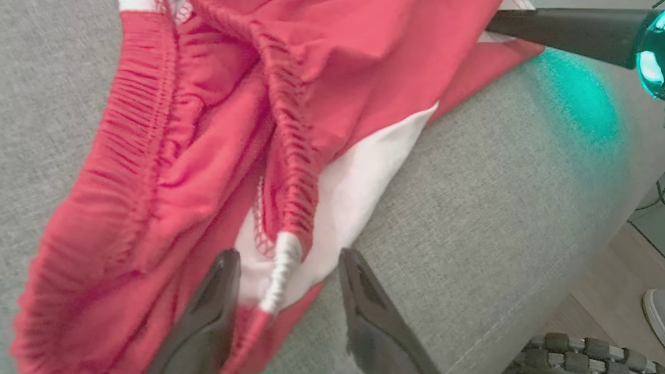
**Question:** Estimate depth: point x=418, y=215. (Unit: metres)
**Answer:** 0.149 metres

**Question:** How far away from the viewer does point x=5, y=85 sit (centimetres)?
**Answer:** 10.8 centimetres

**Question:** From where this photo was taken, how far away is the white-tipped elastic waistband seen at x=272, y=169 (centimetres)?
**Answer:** 12.6 centimetres

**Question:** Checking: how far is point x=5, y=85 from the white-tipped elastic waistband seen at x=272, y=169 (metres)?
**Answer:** 0.091 metres

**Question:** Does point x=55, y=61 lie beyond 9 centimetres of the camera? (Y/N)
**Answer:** Y

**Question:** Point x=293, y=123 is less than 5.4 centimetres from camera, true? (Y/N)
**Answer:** N

